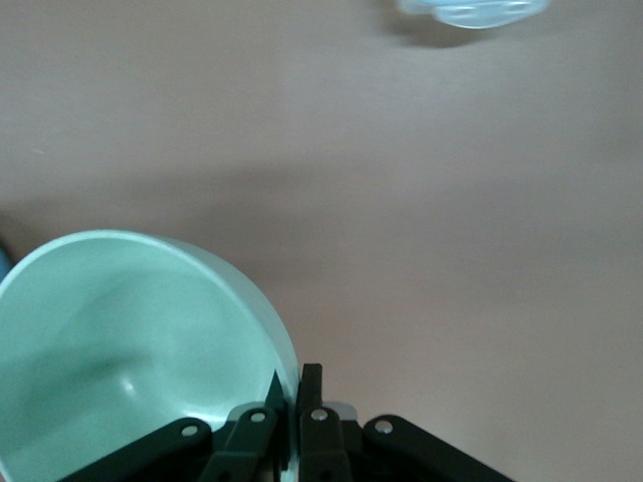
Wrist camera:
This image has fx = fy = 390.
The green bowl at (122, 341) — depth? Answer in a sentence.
From the viewpoint of this photo, the green bowl at (122, 341) is 7.5 inches away.
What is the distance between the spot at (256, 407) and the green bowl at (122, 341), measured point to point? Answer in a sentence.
The distance from the spot at (256, 407) to the green bowl at (122, 341) is 4.1 inches.
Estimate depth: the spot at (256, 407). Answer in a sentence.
The range from the camera to the spot at (256, 407) is 4.8 inches.
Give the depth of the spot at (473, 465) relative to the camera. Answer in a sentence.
The estimated depth of the spot at (473, 465) from the camera is 3.6 inches.
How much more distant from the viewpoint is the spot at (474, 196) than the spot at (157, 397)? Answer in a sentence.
The depth offset of the spot at (474, 196) relative to the spot at (157, 397) is 8.0 inches.
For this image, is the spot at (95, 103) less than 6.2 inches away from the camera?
No.
